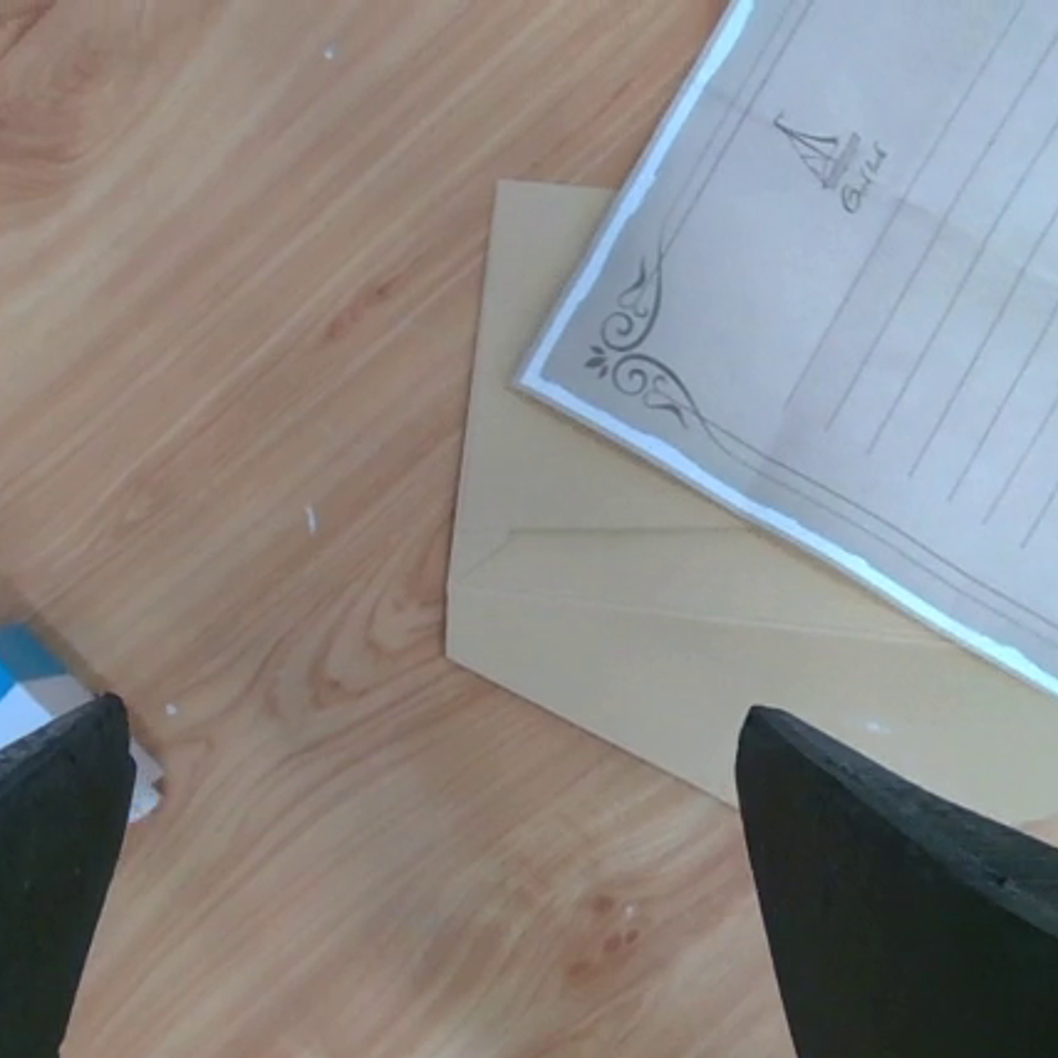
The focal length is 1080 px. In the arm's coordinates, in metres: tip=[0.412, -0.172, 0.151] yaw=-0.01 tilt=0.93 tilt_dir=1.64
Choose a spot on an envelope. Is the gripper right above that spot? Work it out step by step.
Envelope: at (638, 613)
Spot straight below the gripper: (487, 689)
Error right in the picture ≈ 0.040 m
Error up in the picture ≈ 0.020 m
Picture right, in the arm's axes = (cos(yaw), sin(yaw)) = (cos(-0.01), sin(-0.01)) = (1.000, -0.010)
Picture up, in the arm's axes = (-sin(yaw), cos(yaw)) = (0.010, 1.000)
Move = error right * picture right + error up * picture up = 0.040 * (1.000, -0.010) + 0.020 * (0.010, 1.000) = (0.040, 0.020) m
New position = tip + move = (0.412, -0.172) + (0.040, 0.020) = (0.452, -0.152) m
Distance to move = sqrt(0.040^2 + 0.020^2) = 0.045 m
Lined up (within 0.02 m)? 0.045 >= 0.02, so no
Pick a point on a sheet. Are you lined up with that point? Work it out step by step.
Sheet: at (1017, 308)
Spot straight below the gripper: (487, 689)
Error right in the picture ≈ 0.137 m
Error up in the picture ≈ 0.101 m
Picture right, in the arm's axes = (cos(yaw), sin(yaw)) = (cos(-0.01), sin(-0.01)) = (1.000, -0.010)
Picture up, in the arm's axes = (-sin(yaw), cos(yaw)) = (0.010, 1.000)
Move = error right * picture right + error up * picture up = 0.137 * (1.000, -0.010) + 0.101 * (0.010, 1.000) = (0.138, 0.100) m
New position = tip + move = (0.412, -0.172) + (0.138, 0.100) = (0.550, -0.072) m
Distance to move = sqrt(0.138^2 + 0.100^2) = 0.170 m
Lined up (within 0.02 m)? 0.170 >= 0.02, so no
